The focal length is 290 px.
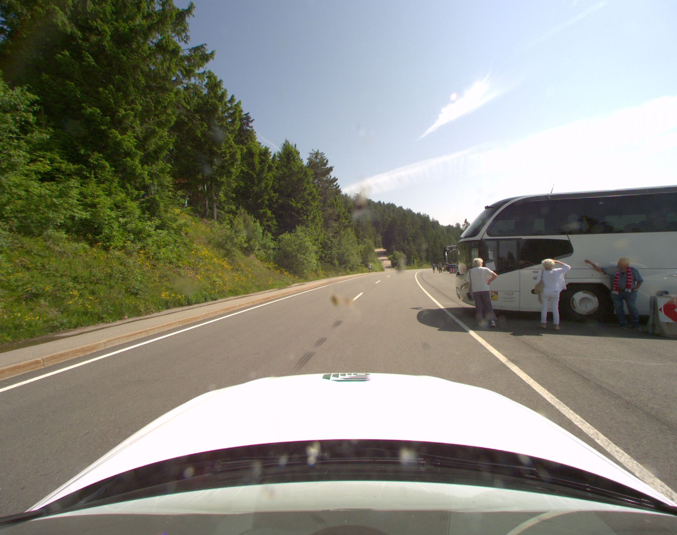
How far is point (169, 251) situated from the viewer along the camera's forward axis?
14.4 metres

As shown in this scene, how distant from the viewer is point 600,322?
731 cm

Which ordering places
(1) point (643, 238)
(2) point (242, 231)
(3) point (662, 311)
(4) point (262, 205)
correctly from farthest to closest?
(4) point (262, 205)
(2) point (242, 231)
(1) point (643, 238)
(3) point (662, 311)

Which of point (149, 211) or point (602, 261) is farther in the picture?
point (149, 211)

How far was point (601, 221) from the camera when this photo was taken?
29.7ft

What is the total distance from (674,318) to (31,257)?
16.1 m

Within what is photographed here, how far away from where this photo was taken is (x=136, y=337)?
6410mm

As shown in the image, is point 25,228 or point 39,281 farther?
point 25,228

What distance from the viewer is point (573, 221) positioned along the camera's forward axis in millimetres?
7423

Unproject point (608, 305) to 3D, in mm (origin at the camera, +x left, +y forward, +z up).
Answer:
(-6963, 7396, -972)

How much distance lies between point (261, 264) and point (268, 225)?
28.8 ft

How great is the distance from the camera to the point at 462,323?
7324 millimetres

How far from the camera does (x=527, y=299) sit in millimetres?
7652

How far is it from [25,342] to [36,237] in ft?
15.4

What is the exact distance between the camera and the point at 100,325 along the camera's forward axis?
25.5ft

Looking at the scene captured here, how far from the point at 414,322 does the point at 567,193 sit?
5.14 m

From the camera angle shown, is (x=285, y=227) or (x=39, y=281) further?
(x=285, y=227)

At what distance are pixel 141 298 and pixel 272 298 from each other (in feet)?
16.8

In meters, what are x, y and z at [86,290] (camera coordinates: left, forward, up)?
(7.36, 8.58, -0.66)

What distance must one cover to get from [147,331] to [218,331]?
1561 mm

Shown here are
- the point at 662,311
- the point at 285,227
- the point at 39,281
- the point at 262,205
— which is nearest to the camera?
the point at 662,311

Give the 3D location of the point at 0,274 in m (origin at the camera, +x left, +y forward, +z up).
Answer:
(8.48, 7.39, -0.18)

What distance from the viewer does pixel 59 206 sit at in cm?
980
